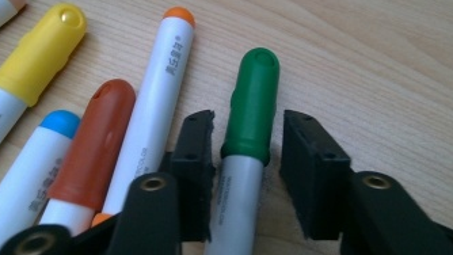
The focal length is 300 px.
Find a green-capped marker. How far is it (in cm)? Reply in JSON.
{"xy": [248, 114], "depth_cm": 10.0}
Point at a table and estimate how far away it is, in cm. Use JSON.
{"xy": [376, 26], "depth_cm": 14.1}
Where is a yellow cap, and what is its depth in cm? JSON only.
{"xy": [41, 50], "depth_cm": 11.6}
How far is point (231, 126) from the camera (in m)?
0.104
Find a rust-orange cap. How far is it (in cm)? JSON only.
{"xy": [95, 134], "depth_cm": 10.0}
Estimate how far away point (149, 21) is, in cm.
14.1
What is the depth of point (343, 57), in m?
0.133
